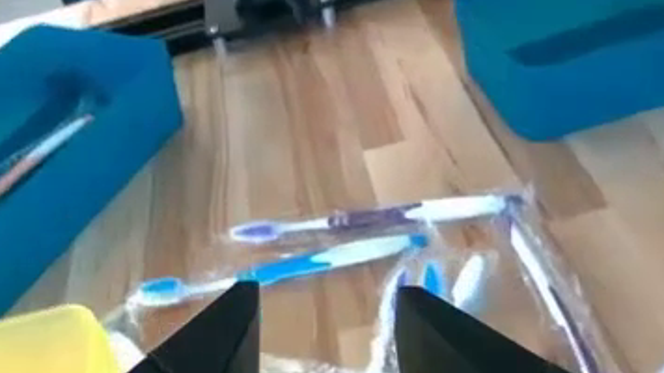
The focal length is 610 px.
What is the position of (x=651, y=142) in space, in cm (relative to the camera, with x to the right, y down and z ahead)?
(21.3, -2.9, 42.4)

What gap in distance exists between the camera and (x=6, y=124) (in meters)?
0.57

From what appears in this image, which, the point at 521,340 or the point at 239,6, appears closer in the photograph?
the point at 521,340

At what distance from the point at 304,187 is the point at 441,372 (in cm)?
37.2

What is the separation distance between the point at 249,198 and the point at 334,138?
0.09 meters

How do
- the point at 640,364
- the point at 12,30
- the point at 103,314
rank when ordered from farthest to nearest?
1. the point at 12,30
2. the point at 103,314
3. the point at 640,364

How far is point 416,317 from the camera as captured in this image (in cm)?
9.3

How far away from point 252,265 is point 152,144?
16.9cm

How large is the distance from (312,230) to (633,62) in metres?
0.23

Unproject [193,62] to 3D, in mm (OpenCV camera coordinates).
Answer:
(-144, -126, 614)

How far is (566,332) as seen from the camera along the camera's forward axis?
0.33 m

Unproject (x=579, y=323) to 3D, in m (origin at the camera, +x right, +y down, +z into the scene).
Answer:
(0.132, 0.074, 0.333)

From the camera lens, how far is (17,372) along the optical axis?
34.2 cm

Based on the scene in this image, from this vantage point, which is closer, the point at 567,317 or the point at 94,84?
the point at 567,317

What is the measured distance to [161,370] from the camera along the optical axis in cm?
6.9

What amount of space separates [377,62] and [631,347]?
32.1cm

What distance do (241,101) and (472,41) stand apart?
0.676 feet

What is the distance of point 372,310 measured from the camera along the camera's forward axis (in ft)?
1.20

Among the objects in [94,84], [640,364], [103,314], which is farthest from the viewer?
[94,84]

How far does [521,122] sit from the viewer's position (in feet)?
1.44

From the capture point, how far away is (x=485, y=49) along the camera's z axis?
1.467 ft

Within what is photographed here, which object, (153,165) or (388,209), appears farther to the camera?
(153,165)

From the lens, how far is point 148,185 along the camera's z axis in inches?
19.32
